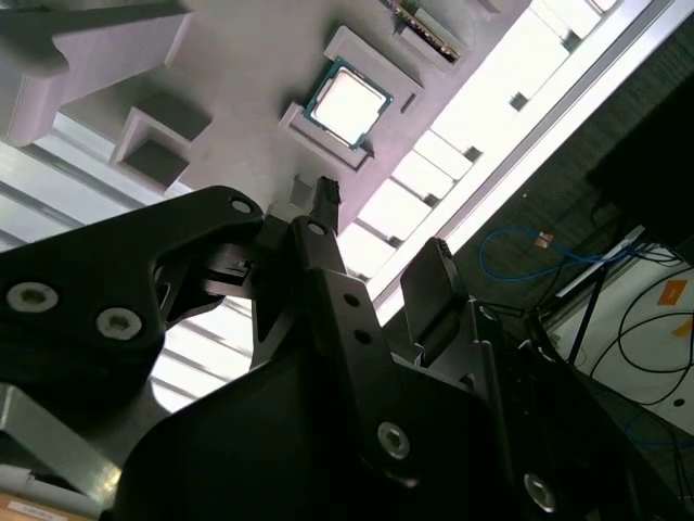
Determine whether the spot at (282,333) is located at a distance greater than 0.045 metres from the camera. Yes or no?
Yes.
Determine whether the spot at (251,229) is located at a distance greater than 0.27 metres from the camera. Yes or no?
No.
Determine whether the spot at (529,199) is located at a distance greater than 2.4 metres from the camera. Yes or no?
No.
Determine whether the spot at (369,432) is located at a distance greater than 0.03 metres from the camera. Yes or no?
Yes.
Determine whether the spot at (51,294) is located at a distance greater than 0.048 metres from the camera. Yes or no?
Yes.
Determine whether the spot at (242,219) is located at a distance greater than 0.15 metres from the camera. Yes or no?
No.
